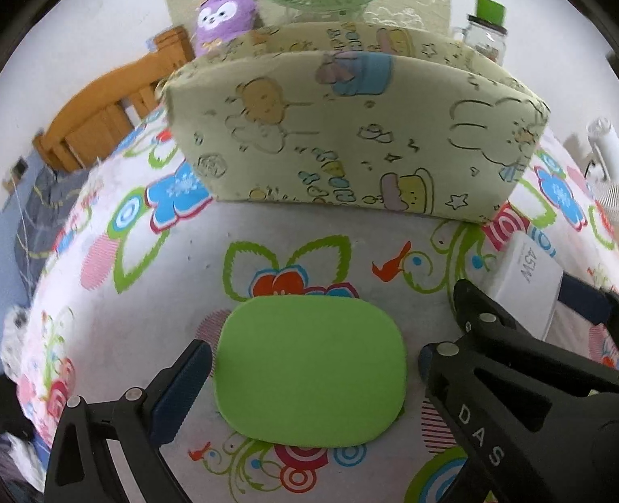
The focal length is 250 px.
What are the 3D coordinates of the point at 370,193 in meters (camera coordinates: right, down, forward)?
(0.034, -0.033, 0.136)

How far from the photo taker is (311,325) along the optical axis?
0.114 metres

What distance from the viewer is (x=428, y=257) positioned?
0.438 feet

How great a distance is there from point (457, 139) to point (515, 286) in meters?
0.077

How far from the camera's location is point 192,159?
5.16 inches

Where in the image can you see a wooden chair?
[104,117]

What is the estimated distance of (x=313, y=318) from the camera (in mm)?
115

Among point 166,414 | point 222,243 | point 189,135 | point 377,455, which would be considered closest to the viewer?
point 166,414

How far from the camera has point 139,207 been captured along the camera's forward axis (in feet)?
0.619

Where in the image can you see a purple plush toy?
[224,17]

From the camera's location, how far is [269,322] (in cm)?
11.6

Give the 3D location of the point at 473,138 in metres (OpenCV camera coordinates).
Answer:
(0.074, -0.054, 0.087)

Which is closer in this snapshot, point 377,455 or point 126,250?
point 377,455

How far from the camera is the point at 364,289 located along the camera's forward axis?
128mm

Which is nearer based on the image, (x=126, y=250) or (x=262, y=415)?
(x=262, y=415)

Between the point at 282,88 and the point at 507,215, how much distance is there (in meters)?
0.176

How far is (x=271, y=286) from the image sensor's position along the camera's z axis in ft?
0.440

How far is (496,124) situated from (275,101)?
9.8cm

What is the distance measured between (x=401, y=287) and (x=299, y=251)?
0.061 metres
